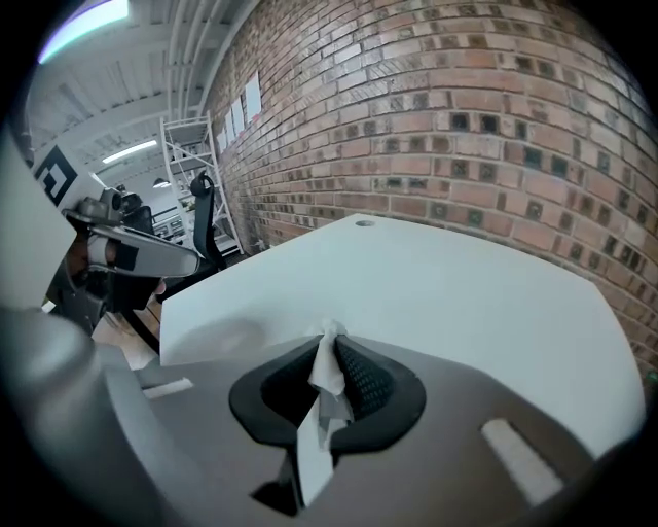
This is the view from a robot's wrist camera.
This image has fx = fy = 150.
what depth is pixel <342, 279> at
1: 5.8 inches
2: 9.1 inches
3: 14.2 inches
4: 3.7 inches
2
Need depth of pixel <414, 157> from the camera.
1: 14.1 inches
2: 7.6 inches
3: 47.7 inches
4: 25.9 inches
1
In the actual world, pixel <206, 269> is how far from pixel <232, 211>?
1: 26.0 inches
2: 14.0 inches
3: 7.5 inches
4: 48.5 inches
4
